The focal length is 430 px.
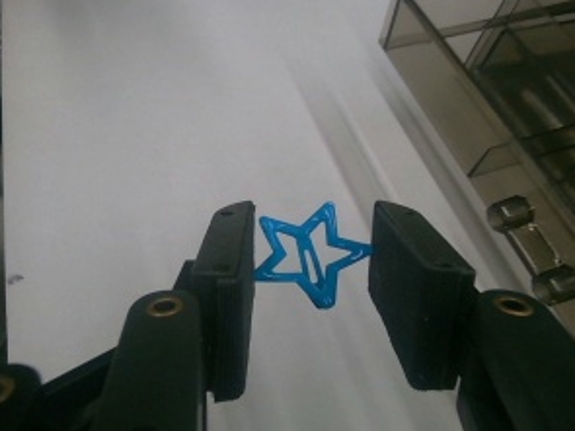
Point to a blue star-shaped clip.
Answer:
[305, 258]

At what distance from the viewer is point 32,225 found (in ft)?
0.55

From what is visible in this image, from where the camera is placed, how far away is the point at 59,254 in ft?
0.53

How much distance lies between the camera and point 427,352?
0.08 meters

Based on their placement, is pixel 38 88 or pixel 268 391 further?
pixel 38 88

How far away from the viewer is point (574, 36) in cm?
18.0

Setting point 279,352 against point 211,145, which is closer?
point 279,352

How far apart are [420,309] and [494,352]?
14mm

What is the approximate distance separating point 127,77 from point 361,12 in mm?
148

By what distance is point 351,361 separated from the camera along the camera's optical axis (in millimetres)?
157

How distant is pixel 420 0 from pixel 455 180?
0.269 ft

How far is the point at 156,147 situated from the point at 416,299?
15.1cm

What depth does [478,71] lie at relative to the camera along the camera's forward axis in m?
0.23

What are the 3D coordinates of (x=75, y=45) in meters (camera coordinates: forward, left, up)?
(0.219, 0.114, 0.091)

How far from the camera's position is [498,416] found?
6.4 centimetres

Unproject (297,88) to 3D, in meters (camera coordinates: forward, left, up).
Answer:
(0.223, -0.005, 0.067)

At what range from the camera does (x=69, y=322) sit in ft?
0.49

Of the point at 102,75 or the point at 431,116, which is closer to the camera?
the point at 431,116
